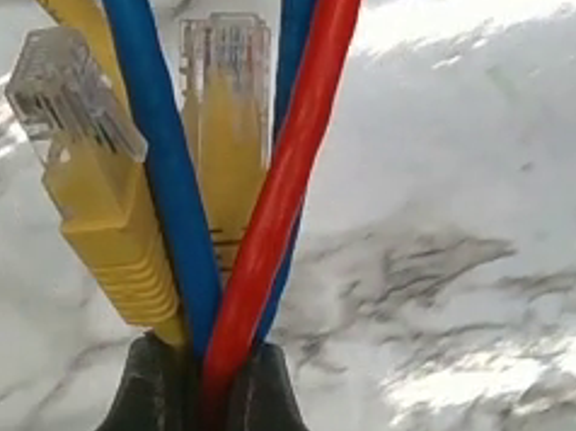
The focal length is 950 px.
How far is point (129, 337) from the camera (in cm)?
28.7
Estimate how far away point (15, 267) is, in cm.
28.4
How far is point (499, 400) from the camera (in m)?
0.290
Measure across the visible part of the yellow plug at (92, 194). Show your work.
True size ~ 1.1 cm
Edge pixels: (60, 207), (143, 174)
Size in the image = sqrt((143 - 60)**2 + (207 - 174)**2) = 89 px
